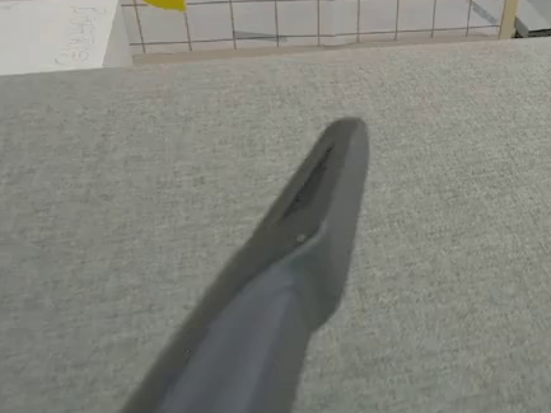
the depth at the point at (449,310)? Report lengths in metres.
0.147 metres

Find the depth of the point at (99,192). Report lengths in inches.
7.5 inches

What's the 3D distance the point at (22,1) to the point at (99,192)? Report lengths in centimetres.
61.2 centimetres

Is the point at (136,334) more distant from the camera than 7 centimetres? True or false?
True

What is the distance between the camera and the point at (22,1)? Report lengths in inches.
28.4 inches

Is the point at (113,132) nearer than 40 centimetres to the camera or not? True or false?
True

